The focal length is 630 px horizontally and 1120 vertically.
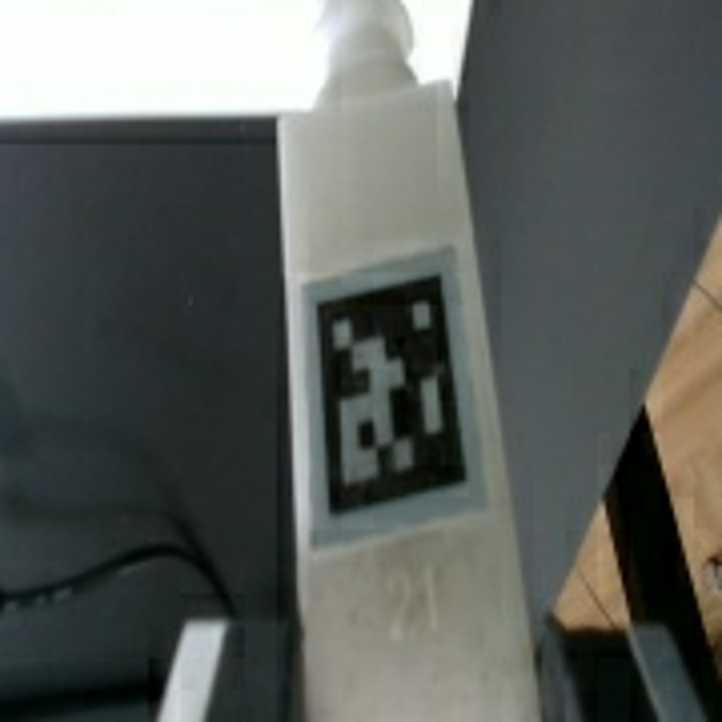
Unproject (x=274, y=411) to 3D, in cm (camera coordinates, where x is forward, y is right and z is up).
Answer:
(32.2, -4.4, -1.4)

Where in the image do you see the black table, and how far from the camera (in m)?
(106, 290), 0.269 m

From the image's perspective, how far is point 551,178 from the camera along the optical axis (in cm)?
26.9

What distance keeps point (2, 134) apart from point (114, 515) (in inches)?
5.92

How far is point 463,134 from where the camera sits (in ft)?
0.82

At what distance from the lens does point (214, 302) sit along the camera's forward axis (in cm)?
28.0

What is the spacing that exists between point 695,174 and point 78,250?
265 millimetres

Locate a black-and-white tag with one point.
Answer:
[391, 391]

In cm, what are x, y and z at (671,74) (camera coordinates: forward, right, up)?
(25.1, 12.5, 6.5)

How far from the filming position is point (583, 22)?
23.4 cm

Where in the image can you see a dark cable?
(70, 587)

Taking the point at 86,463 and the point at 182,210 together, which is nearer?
the point at 182,210

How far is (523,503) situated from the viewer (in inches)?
15.72

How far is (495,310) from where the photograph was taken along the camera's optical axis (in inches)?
12.05

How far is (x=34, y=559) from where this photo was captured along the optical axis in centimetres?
35.6

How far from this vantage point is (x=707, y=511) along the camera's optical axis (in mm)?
1983

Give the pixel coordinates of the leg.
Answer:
[383, 250]

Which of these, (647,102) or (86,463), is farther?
(86,463)

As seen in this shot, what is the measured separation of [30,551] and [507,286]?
26.6 cm

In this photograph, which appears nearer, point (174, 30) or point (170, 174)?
point (174, 30)

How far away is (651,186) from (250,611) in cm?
28.2
